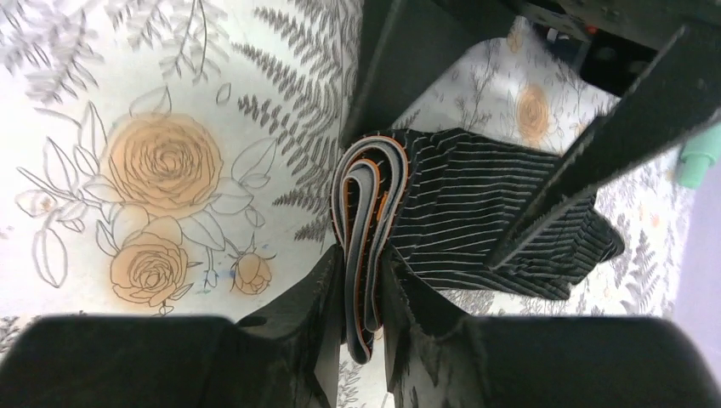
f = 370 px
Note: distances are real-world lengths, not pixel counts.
How far do you reckon the spot at pixel (246, 301) is from the spot at pixel (349, 235)? Answer in a sentence.
They're about 6.2 cm apart.
Which one is deeper in the image, the spot at pixel (246, 301) or the spot at pixel (604, 99)? Answer in a sentence.
The spot at pixel (604, 99), it's more distant.
Not the pixel distance, the real one: how far is the spot at pixel (205, 125) from the spot at pixel (248, 310)? Tell me briefly.
8.1 cm
Estimate the camera's range to the spot at pixel (205, 125). Tell me briefly.
Looks like 14.7 cm.
Determine whether the spot at pixel (85, 188) is positioned farther from the camera than the spot at pixel (332, 277). (yes/no)
Yes.
Say the depth of the spot at pixel (248, 310). Tell me briefly.
Somewhere near 16.3 cm.
